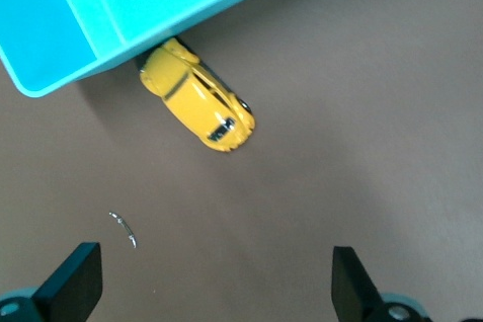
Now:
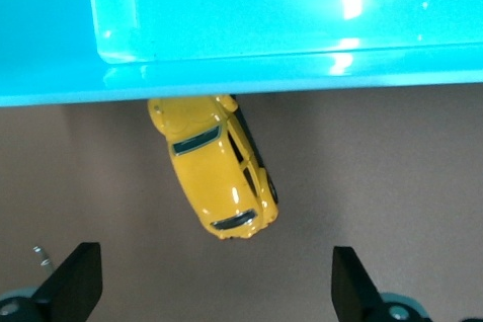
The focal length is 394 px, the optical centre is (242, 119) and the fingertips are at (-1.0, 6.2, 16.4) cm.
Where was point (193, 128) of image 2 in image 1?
[173, 80]
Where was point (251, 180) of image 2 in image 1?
[222, 99]
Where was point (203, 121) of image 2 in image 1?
[176, 73]
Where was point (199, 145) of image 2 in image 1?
[179, 88]
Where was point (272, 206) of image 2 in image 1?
[248, 115]
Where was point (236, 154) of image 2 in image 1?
[204, 85]
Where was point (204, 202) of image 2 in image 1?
[197, 125]
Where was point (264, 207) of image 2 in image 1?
[240, 116]
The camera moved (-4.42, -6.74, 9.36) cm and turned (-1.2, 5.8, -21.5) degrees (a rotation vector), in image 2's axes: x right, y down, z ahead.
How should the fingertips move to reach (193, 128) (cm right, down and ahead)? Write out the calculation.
Match in image 1: (173, 80)
Lens distortion: small
With the camera's turn undone = (173, 80) rotated by (1.2, -5.8, 21.5) degrees = (153, 40)
Parallax in y = 40 - 128 = -88 px
Pixels from centre = 40 - 119 = -79 px
Depth = (focal length × move down - pixels from centre × move ahead) / parallax = (394 × (-6.74) - (-79) × 9.36) / (-88) = (-2655.56 - (-739.44)) / (-88) = -1916.12 / (-88) = 21.8 cm
Right of the camera = (x - centre x) × depth / focal length = (193 - 242) × 21.8 / 394 = -2.7 cm
Down from the camera = (y - centre y) × depth / focal length = (128 - 119) × 21.8 / 394 = 0.5 cm
Offset = (right, down, depth) - fingertips = (-2.7, 0.5, 21.8) - (-1.0, 6.2, 16.4) = (-1.7, -5.7, 5.4) cm
Between the fingers? no
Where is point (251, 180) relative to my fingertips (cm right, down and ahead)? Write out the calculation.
Match in image 1: (222, 99)
Lens distortion: small
With the camera's turn undone = (222, 99) rotated by (1.2, -5.8, 21.5) degrees = (193, 77)
Parallax in y = 77 - 180 = -103 px
Pixels from centre = 77 - 119 = -42 px
Depth = (focal length × move down - pixels from centre × move ahead) / parallax = (394 × (-6.74) - (-42) × 9.36) / (-103) = (-2655.56 - (-393.12)) / (-103) = -2262.44 / (-103) = 22.0 cm
Right of the camera = (x - centre x) × depth / focal length = (251 - 242) × 22.0 / 394 = 0.5 cm
Down from the camera = (y - centre y) × depth / focal length = (180 - 119) × 22.0 / 394 = 3.4 cm
Offset = (right, down, depth) - fingertips = (0.5, 3.4, 22.0) - (-1.0, 6.2, 16.4) = (1.5, -2.8, 5.6) cm
Between the fingers? no
